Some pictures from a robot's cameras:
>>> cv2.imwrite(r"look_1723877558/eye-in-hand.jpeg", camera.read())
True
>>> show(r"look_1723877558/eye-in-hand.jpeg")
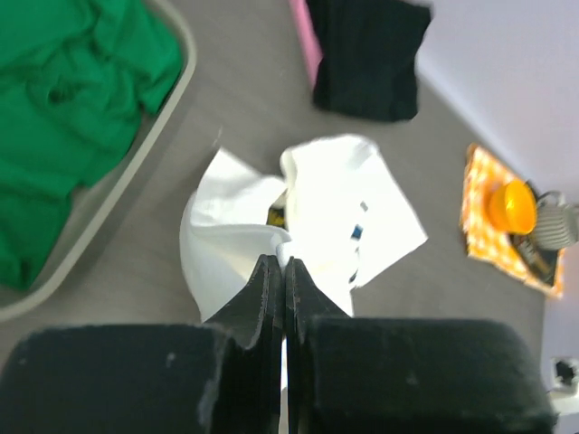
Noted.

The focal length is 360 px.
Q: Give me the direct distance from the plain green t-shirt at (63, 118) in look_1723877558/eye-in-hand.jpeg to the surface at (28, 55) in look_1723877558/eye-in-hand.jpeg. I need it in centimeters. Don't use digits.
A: six centimetres
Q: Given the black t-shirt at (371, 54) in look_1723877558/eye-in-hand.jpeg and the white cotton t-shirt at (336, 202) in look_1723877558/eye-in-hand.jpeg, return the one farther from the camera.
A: the black t-shirt
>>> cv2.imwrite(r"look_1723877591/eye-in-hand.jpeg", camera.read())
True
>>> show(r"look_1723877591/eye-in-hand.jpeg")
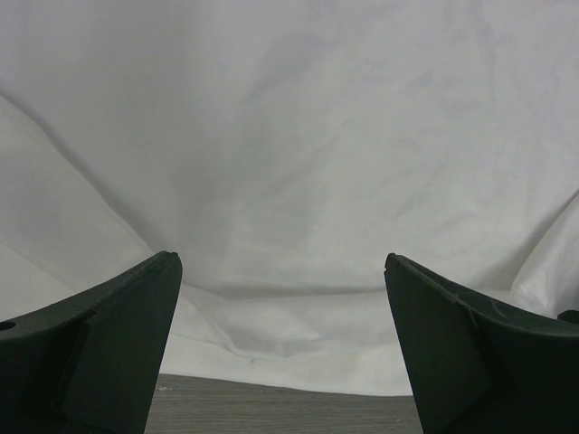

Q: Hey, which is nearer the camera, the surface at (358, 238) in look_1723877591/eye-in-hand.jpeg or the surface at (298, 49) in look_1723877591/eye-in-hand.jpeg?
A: the surface at (298, 49) in look_1723877591/eye-in-hand.jpeg
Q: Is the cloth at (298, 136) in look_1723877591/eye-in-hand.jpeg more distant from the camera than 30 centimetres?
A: no
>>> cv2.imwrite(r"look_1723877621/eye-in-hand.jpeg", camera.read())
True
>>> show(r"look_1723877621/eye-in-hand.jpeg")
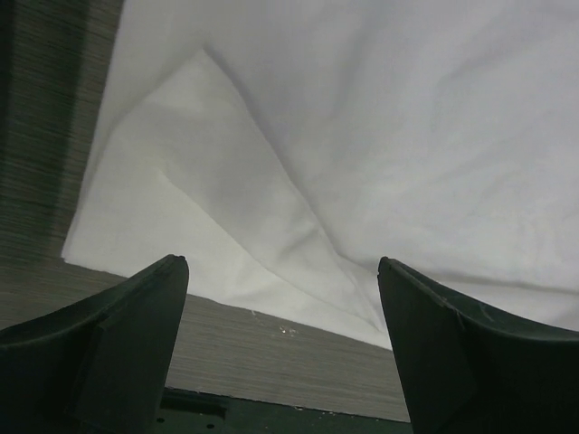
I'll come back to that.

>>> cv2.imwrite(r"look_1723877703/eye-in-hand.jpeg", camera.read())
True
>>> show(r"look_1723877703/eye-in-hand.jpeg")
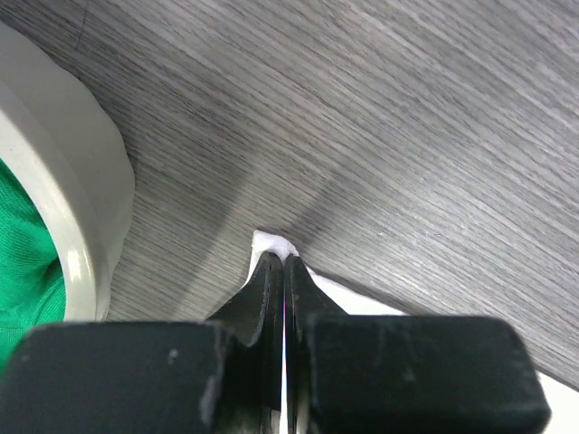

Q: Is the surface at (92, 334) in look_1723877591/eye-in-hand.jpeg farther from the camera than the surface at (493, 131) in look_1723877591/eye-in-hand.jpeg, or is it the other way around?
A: the surface at (493, 131) in look_1723877591/eye-in-hand.jpeg
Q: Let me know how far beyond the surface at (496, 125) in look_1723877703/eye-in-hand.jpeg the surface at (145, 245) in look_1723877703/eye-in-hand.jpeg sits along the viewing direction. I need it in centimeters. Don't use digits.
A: four centimetres
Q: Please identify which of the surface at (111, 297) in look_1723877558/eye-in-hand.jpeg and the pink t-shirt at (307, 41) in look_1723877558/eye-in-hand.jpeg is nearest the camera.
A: the surface at (111, 297) in look_1723877558/eye-in-hand.jpeg
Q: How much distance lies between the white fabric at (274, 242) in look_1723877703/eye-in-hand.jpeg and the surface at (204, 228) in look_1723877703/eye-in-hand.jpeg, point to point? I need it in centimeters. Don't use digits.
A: three centimetres
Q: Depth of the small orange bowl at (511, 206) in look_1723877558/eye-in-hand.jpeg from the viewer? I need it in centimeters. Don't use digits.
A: seventy-five centimetres
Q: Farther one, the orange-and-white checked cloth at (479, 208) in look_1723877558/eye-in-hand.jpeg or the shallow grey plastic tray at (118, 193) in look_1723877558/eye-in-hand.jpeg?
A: the orange-and-white checked cloth
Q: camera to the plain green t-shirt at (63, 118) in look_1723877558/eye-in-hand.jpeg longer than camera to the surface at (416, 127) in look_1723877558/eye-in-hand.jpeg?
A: no
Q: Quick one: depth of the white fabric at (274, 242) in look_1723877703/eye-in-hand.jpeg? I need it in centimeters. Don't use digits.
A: fifteen centimetres
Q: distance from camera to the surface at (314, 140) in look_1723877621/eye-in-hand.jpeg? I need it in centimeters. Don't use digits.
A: nineteen centimetres
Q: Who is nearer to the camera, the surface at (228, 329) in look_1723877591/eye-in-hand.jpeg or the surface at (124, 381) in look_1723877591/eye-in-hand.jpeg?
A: the surface at (124, 381) in look_1723877591/eye-in-hand.jpeg
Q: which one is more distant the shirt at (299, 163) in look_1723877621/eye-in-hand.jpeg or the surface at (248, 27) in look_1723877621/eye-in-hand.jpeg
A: the shirt at (299, 163) in look_1723877621/eye-in-hand.jpeg
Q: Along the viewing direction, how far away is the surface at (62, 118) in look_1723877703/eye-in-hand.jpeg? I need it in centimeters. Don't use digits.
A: nine centimetres
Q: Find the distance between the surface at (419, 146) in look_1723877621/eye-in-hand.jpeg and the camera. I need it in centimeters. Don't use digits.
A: twenty centimetres
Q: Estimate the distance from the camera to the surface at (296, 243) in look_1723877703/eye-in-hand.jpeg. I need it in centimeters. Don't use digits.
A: fifteen centimetres
